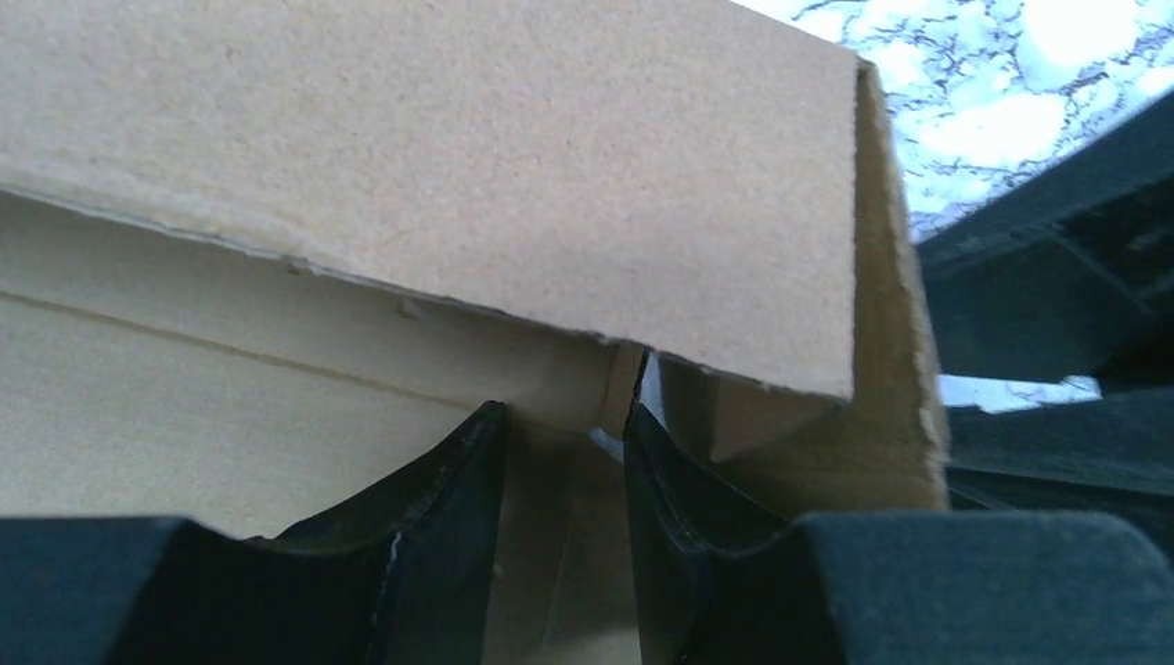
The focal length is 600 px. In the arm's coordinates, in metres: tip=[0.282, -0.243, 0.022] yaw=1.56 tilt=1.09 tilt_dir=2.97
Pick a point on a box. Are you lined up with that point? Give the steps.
Box: at (373, 214)
Spot straight below the gripper: (563, 415)
Gap right in the image ≈ -0.042 m
Gap up in the image ≈ 0.019 m
Image right, in the arm's axes = (cos(yaw), sin(yaw)) = (cos(1.56), sin(1.56)) = (0.011, 1.000)
Image up, in the arm's axes = (-sin(yaw), cos(yaw)) = (-1.000, 0.011)
Move = gap right * image right + gap up * image up = -0.042 * (0.011, 1.000) + 0.019 * (-1.000, 0.011) = (-0.019, -0.042) m
Target = tip + move = (0.282, -0.243) + (-0.019, -0.042) = (0.263, -0.285) m
Length of the move = sqrt((-0.019)^2 + (-0.042)^2) = 0.046 m
Lined up (within 0.02 m)? 0.046 >= 0.02, so no
